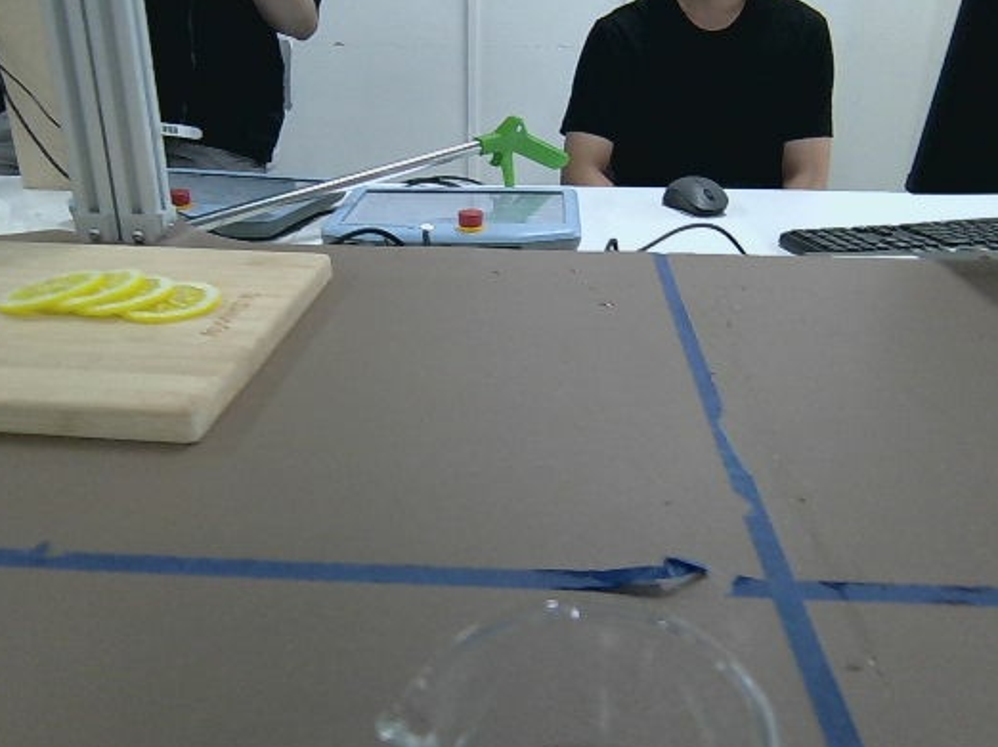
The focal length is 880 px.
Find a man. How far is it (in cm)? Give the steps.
Position in the image: (702, 79)
Edges: (586, 43), (831, 46)
Size in pixels = √((831 − 586)² + (46 − 43)²) = 245 px
Actual size ≈ 43.1 cm
Distance from the camera = focal length × actual size / size in pixels = 880 × 43.1 / 245 = 154.8 cm
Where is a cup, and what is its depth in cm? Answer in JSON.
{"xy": [587, 709], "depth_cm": 26.6}
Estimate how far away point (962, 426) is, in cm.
42.1
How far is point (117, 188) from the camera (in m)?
0.638
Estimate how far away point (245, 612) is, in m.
0.294
